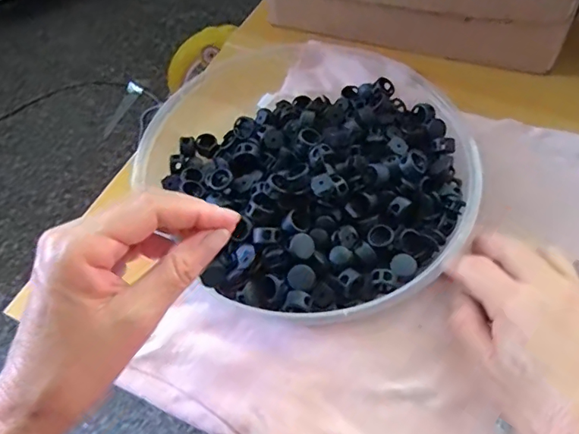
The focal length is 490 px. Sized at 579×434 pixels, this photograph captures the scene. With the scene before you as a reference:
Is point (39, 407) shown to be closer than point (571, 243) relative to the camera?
Yes

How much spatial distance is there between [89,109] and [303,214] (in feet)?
3.41

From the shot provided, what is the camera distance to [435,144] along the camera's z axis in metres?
0.35

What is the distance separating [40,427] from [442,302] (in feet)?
0.75

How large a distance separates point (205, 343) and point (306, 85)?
24.1 centimetres

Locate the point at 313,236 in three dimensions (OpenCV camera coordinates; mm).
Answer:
(16, 13, 317)

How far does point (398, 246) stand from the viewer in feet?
1.03

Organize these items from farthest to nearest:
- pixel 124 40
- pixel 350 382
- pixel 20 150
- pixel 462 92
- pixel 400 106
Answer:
1. pixel 124 40
2. pixel 20 150
3. pixel 462 92
4. pixel 400 106
5. pixel 350 382

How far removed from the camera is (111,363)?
227 millimetres

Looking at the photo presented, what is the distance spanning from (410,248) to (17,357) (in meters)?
0.22

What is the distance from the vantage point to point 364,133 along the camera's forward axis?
1.141ft

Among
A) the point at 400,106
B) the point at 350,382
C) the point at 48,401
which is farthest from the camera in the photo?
the point at 400,106

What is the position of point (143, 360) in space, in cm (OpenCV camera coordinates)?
(-8.9, 8.7, 30.2)

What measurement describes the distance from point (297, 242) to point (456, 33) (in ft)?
0.81

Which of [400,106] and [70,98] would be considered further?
[70,98]

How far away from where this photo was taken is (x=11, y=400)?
218 mm

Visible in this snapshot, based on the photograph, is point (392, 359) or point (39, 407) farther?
point (392, 359)

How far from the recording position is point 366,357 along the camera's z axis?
301 millimetres

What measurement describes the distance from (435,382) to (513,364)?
6.9 cm

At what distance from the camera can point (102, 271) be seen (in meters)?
0.23

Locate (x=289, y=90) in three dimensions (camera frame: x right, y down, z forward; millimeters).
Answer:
(0, -110, 428)

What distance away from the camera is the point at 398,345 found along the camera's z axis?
0.998 feet

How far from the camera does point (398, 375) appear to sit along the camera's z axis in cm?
29.4
